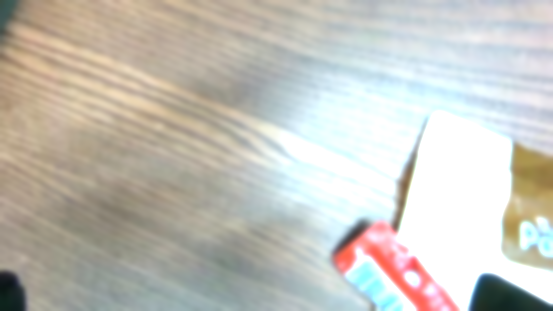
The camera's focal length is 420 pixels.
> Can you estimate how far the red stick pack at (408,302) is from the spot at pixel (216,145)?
12.2 cm.
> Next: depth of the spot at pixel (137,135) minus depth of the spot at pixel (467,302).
12.6 cm.
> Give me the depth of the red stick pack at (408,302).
20.7 cm.
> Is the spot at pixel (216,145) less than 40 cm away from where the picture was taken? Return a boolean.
True
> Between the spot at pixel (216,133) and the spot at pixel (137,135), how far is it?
4.2 cm.
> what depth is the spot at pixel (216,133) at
22.2 cm.
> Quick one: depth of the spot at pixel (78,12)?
22.1 cm.
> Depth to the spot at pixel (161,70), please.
22.2 cm.
